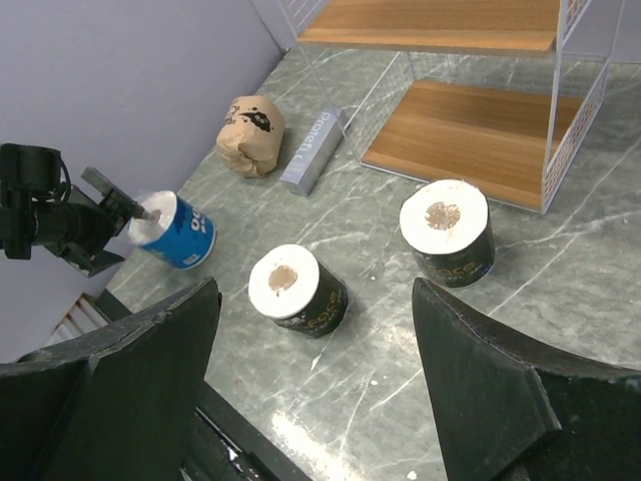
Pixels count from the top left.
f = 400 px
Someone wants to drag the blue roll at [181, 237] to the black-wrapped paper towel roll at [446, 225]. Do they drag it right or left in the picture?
Right
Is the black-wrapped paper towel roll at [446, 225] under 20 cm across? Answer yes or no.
Yes
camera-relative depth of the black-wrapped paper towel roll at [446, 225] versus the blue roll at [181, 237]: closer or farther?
Closer
